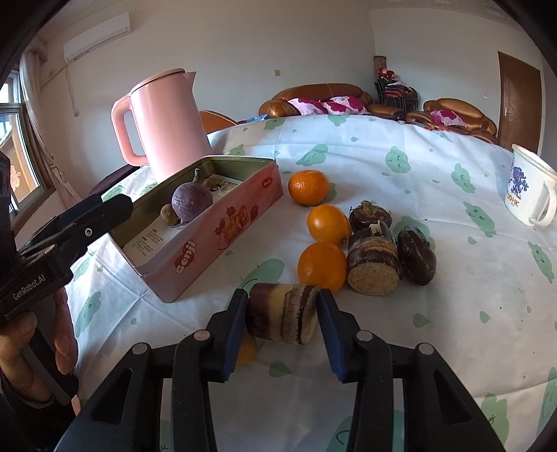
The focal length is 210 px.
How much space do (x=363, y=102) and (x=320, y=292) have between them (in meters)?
3.63

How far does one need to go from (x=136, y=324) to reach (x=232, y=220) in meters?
0.14

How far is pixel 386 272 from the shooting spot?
12.5 centimetres

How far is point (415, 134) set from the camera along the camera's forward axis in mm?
290

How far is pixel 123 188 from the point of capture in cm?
40.7

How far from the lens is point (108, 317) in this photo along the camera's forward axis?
15.5 cm

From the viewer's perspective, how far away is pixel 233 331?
0.273 feet

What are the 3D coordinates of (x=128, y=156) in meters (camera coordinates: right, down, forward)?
(-0.329, -0.179, 0.347)

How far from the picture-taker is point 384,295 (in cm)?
14.1

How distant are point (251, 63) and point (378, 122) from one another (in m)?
2.68

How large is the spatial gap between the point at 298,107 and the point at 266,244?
8.140 feet

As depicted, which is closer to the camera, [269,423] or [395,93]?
[269,423]

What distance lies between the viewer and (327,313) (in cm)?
9.6

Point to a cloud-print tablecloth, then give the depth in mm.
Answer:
(434, 166), 273 mm

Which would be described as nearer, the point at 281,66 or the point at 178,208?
the point at 178,208

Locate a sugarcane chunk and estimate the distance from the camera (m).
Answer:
[282, 313], 0.105 m

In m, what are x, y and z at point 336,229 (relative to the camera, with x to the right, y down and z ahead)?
(0.045, -0.008, 0.171)

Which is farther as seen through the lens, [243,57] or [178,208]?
[243,57]

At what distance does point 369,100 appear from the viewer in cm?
280.7
